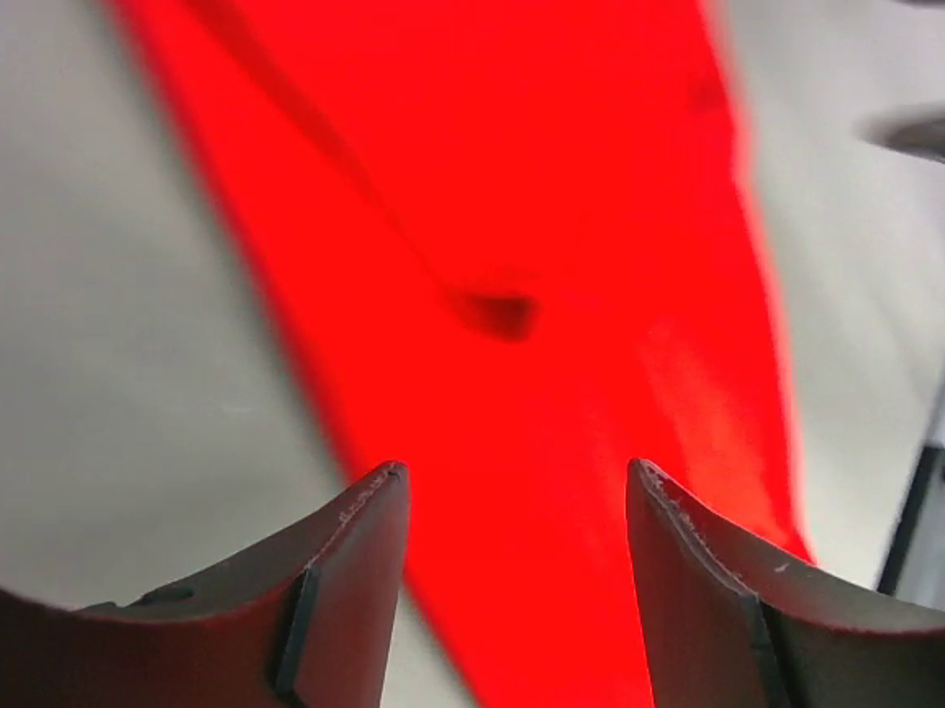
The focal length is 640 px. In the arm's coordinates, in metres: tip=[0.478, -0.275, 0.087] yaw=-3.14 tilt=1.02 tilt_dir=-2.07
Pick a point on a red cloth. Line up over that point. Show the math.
Red cloth: at (519, 213)
Where the gripper would land: (412, 456)
Gap right in the image ≈ 0.040 m
Gap up in the image ≈ 0.077 m
Image right, in the arm's axes = (cos(yaw), sin(yaw)) = (cos(-3.14), sin(-3.14)) = (-1.000, -0.002)
Image up, in the arm's axes = (-sin(yaw), cos(yaw)) = (0.002, -1.000)
Move = gap right × image right + gap up × image up = 0.040 × (-1.000, -0.002) + 0.077 × (0.002, -1.000) = (-0.040, -0.077) m
Goal = tip + move = (0.478, -0.275) + (-0.040, -0.077) = (0.438, -0.352) m
Length of the move = √((-0.040)² + (-0.077)²) = 0.087 m
Lined up already (within 0.02 m)? 0.087 ≥ 0.02, so no
